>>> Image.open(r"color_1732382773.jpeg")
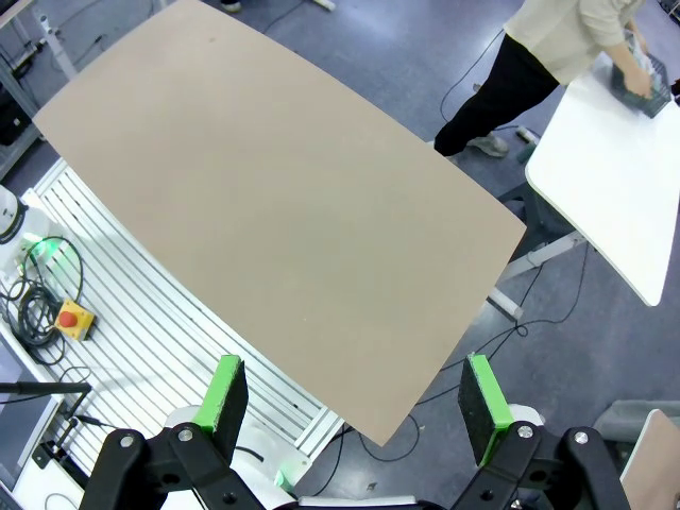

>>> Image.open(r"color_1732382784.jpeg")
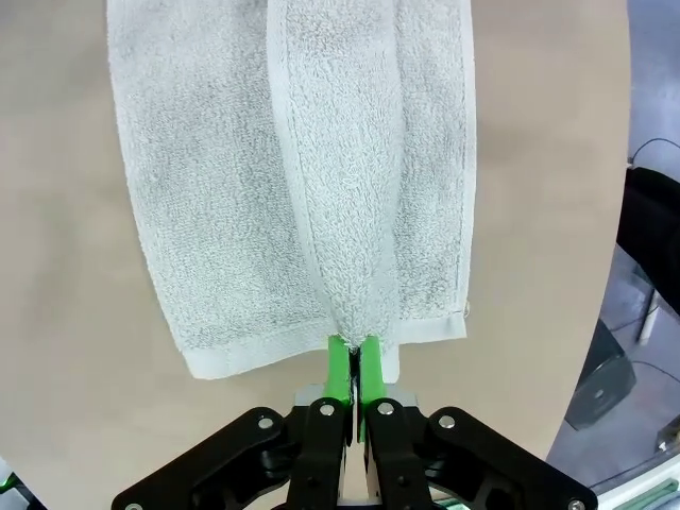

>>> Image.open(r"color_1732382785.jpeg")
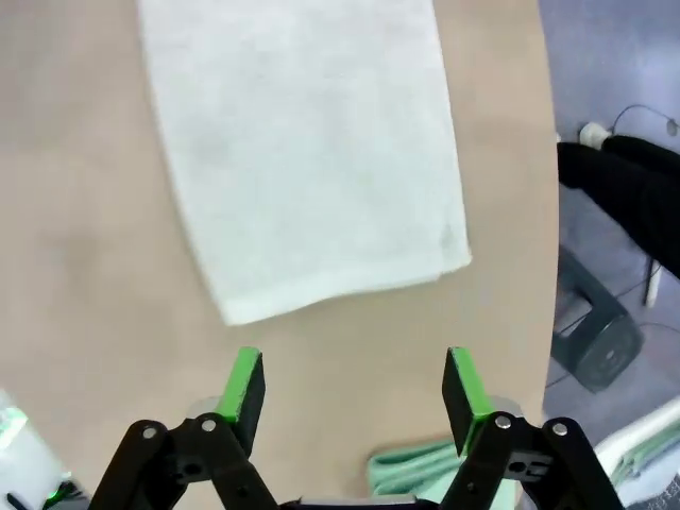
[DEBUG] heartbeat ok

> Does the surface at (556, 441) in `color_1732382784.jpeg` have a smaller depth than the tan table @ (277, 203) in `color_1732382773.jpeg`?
No
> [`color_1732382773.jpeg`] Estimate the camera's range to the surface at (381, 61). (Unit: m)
Approximately 2.05 m
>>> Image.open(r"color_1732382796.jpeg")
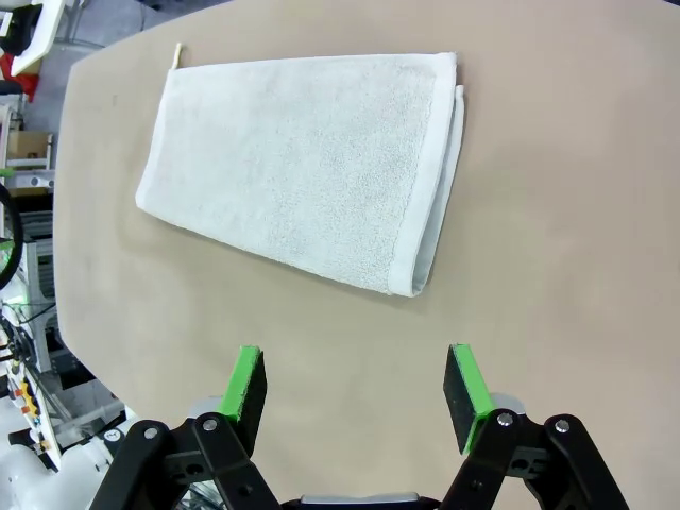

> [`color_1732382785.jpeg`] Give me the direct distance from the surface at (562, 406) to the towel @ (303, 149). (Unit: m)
Approximately 1.96 m
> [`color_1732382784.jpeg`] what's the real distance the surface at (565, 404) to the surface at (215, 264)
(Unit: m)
Approximately 0.28 m
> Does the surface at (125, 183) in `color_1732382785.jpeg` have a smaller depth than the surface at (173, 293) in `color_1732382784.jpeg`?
No
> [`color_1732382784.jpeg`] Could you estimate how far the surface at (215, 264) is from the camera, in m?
Approximately 0.19 m
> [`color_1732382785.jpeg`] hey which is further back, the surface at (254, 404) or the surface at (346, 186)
The surface at (346, 186)
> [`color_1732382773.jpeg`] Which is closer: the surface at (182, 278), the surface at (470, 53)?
The surface at (182, 278)
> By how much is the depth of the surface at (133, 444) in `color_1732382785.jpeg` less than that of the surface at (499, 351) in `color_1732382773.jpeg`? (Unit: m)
1.61 m
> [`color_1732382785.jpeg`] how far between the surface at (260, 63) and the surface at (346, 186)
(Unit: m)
Approximately 0.10 m
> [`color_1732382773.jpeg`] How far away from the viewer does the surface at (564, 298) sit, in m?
Approximately 1.80 m
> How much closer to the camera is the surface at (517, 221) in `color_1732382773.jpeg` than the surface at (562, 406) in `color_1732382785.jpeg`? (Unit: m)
0.77 m
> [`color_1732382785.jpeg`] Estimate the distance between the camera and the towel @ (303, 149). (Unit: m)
Approximately 0.24 m
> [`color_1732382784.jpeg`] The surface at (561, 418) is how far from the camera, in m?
Approximately 0.27 m
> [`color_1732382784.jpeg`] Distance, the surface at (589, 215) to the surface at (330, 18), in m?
Approximately 0.18 m
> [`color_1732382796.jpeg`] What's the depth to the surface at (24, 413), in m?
Approximately 1.54 m
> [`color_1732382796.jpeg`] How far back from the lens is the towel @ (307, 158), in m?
Approximately 0.32 m
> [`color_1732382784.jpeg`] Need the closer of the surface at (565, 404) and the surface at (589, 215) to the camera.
The surface at (589, 215)
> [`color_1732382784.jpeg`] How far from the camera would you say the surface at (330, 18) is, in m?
Approximately 0.12 m
